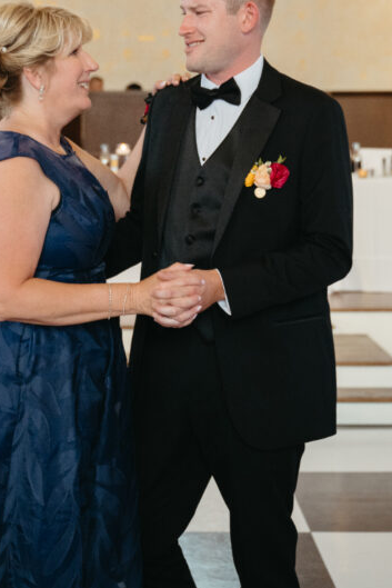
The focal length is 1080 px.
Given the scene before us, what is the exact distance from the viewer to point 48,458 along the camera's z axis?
183cm

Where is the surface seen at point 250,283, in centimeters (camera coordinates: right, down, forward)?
(9, -2, 186)

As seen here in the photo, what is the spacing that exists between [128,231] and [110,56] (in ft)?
35.7

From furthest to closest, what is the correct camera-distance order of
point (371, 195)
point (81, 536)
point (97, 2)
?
point (97, 2)
point (371, 195)
point (81, 536)

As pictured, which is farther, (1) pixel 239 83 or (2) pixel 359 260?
(2) pixel 359 260

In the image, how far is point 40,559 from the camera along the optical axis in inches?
72.0

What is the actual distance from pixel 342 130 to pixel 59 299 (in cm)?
60

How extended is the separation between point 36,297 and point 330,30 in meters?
11.6

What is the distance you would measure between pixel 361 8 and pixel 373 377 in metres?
9.17

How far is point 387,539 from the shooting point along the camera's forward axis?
3.22 meters

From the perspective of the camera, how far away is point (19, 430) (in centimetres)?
184

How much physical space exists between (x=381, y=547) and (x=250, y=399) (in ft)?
4.63

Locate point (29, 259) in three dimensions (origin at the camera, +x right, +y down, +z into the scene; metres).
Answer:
(-0.28, -0.06, 1.79)

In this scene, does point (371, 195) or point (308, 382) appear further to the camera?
point (371, 195)

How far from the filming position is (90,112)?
8.00m

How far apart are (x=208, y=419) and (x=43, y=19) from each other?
2.53ft

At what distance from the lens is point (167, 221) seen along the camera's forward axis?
2.01 m

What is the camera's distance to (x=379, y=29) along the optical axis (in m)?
12.9

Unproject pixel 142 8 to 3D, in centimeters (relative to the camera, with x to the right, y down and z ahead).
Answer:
(-63, -340, 1263)

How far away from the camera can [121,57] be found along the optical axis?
12681 millimetres

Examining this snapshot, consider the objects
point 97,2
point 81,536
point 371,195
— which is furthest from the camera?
point 97,2

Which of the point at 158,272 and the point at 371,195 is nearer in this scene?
the point at 158,272

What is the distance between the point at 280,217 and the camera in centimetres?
194
